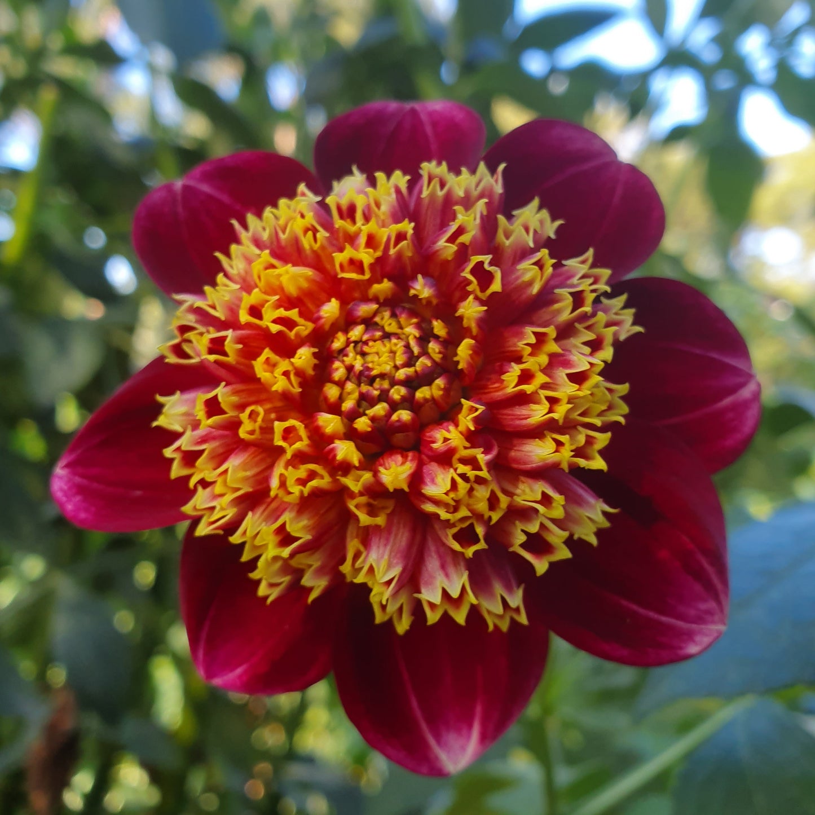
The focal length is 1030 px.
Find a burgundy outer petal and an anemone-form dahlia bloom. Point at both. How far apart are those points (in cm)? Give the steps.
Burgundy outer petal: at (644, 558), depth ≈ 13.4 cm
Anemone-form dahlia bloom: at (423, 424), depth ≈ 13.1 cm
Offset across the image ≈ 3.4 cm
Depth offset = 13.4 − 13.1 = 0.3 cm
Straight-line distance = √(offset across the image² + depth offset²) = √(3.4² + 0.3²) = 3.4 cm
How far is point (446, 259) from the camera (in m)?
0.130
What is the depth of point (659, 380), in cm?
13.8
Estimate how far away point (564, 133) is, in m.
0.140
